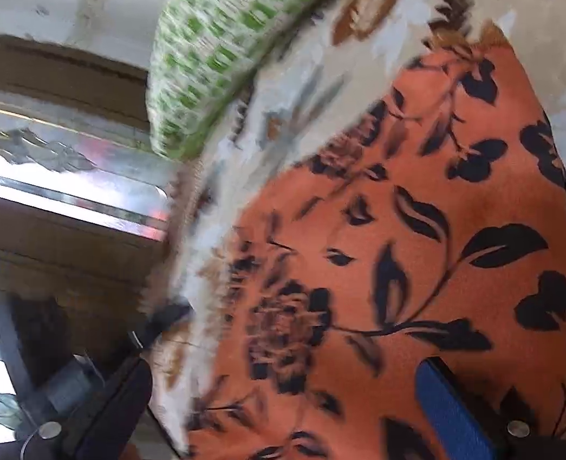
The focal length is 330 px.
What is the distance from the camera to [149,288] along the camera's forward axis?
671 millimetres

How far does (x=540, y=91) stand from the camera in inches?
5.03

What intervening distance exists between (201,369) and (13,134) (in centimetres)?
103.6

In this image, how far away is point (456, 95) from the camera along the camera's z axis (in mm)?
127

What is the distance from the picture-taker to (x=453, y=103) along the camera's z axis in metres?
0.128

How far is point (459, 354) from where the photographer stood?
9.6 centimetres

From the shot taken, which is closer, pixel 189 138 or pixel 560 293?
pixel 560 293

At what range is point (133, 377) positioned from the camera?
0.087 meters

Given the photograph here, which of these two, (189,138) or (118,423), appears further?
(189,138)

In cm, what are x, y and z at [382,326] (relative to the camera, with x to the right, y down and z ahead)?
(4.1, 3.9, 12.8)

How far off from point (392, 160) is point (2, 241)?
1.094 meters

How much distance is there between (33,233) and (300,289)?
1008 mm

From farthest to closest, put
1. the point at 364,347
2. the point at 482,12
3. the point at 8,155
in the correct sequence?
1. the point at 8,155
2. the point at 482,12
3. the point at 364,347

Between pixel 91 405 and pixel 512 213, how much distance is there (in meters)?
0.145

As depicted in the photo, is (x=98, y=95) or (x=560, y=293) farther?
(x=98, y=95)

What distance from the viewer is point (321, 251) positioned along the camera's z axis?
0.180 m

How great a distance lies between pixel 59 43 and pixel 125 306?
101.0 cm

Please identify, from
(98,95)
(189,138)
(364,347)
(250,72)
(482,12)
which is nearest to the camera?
(364,347)

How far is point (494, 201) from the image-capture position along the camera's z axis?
0.343 ft

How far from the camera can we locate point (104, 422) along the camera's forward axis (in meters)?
0.066

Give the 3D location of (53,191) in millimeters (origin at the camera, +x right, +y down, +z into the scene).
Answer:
(-731, -141, 879)

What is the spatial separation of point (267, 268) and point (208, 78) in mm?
400

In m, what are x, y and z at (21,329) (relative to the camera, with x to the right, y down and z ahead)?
(-0.196, 0.069, 0.184)
